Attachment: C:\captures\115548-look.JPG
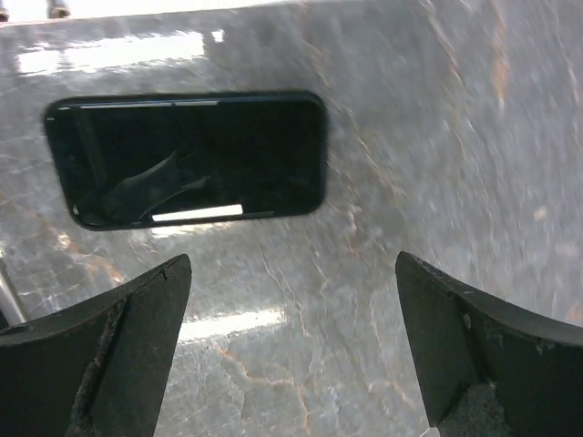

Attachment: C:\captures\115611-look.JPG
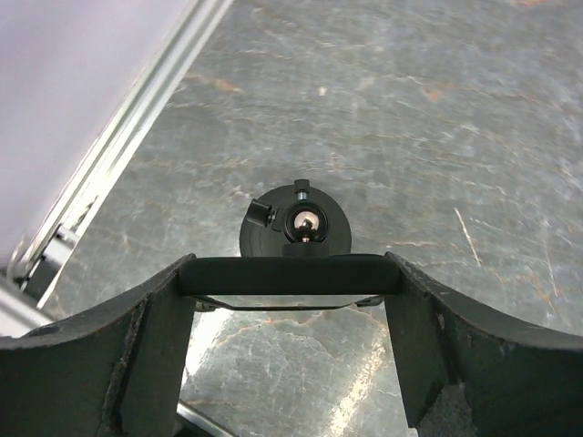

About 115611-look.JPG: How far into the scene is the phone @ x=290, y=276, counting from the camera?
113 millimeters

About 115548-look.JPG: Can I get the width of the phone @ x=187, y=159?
77 millimeters

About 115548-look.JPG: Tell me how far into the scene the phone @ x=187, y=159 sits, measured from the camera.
204 millimeters

